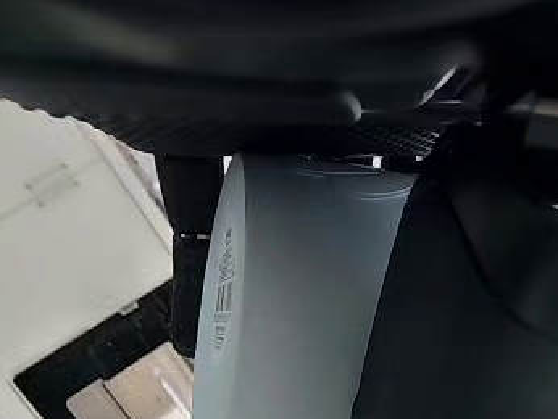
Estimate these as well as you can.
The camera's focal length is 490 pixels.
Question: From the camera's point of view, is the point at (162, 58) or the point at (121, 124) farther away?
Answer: The point at (121, 124)

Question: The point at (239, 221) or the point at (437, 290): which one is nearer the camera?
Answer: The point at (437, 290)

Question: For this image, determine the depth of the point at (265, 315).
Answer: 85 millimetres

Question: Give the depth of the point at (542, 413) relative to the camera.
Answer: 58 millimetres

